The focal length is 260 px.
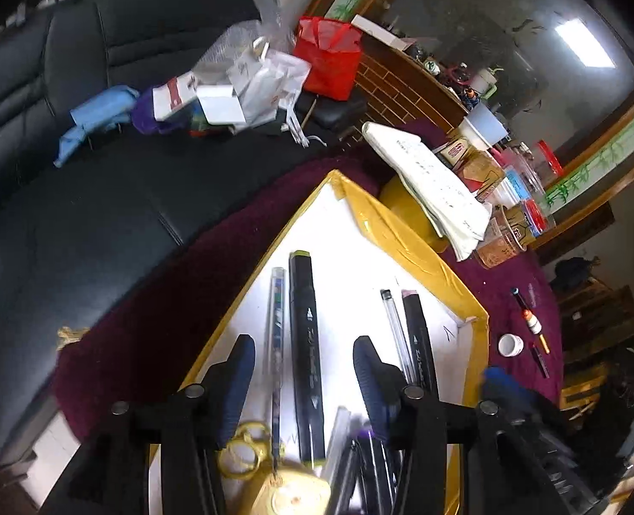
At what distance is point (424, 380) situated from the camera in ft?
0.631

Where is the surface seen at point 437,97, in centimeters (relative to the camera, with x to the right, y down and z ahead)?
(55.5, -73.6, 93.5)

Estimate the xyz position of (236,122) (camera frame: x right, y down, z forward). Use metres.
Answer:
(-0.191, -0.333, 0.554)

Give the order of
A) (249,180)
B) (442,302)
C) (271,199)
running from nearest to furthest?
(271,199)
(442,302)
(249,180)

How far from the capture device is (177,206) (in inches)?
21.59

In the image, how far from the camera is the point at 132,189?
0.504 meters

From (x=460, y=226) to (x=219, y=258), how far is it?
23.7 cm

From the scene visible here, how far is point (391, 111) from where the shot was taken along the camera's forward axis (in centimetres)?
108.5

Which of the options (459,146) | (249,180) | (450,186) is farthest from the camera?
(249,180)

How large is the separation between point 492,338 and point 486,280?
0.102 meters

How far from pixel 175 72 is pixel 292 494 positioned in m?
1.001

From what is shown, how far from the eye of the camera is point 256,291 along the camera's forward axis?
0.162m

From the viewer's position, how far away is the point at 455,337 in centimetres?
25.6

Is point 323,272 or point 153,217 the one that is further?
point 153,217

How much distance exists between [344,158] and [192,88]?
54.7cm

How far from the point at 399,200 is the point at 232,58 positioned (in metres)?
0.733

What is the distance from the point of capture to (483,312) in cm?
24.2

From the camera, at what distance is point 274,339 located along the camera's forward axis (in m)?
0.157

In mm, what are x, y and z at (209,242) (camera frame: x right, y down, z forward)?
(-74, -11, 171)

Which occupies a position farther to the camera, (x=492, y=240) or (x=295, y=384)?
(x=492, y=240)

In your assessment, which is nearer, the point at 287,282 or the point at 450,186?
the point at 287,282

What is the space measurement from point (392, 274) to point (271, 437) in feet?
0.572

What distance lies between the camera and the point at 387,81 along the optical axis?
1.009 m
